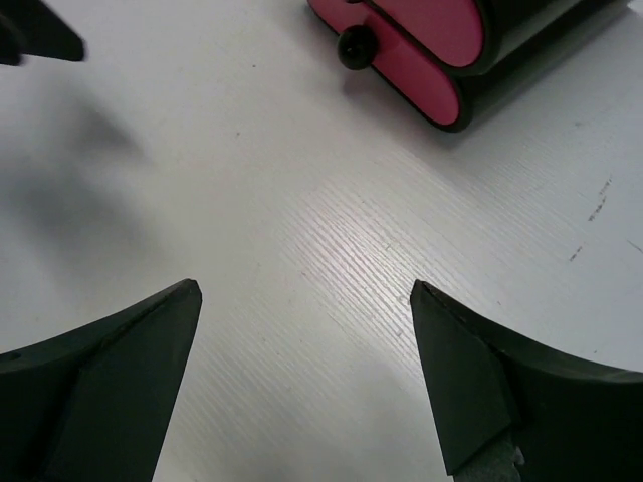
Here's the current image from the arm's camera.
Operator: How much is the width of the black knob at pixel x=358, y=40?
Robot: 1.1 in.
Operator: what is distance of the black knob at pixel x=358, y=40 to the camera
Robot: 10.8 in.
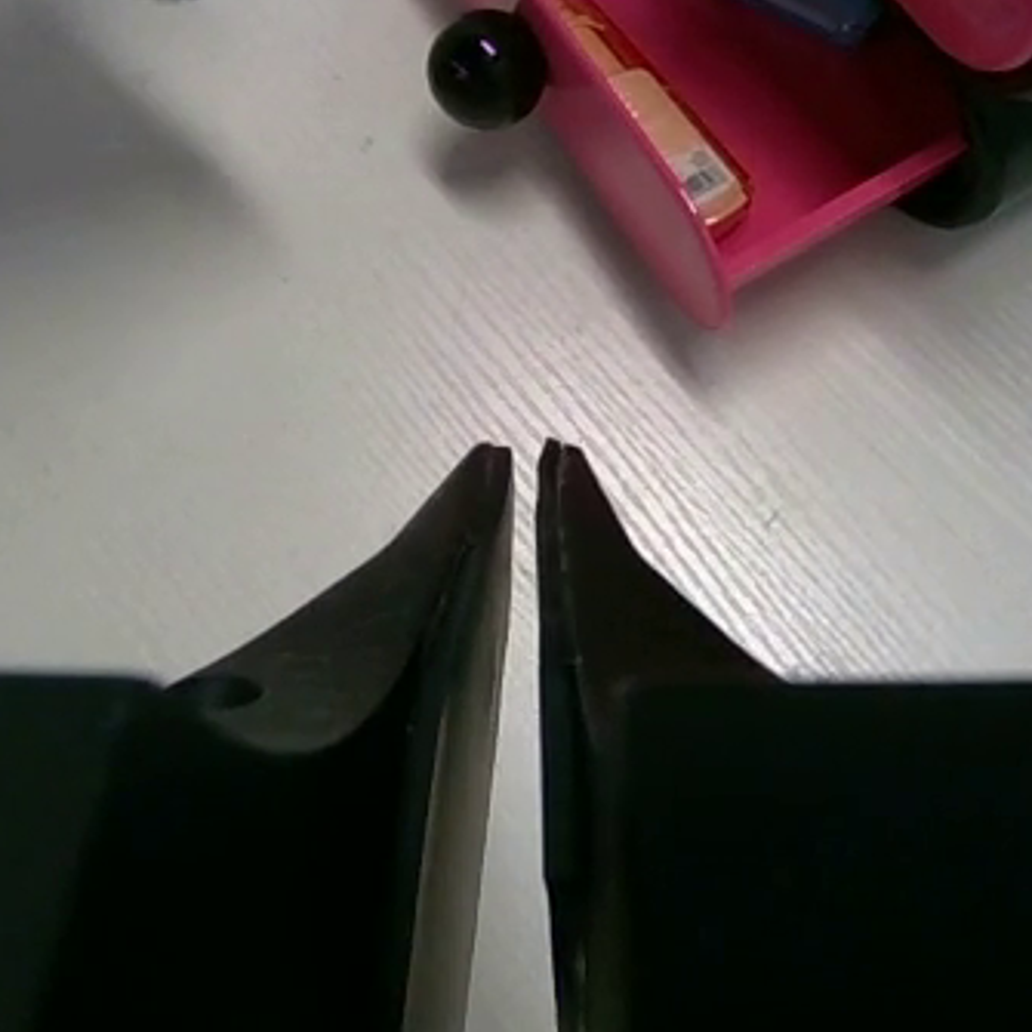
Operator: what is distance of the black knob at pixel x=491, y=63 to the camera
Robot: 11.8 in.
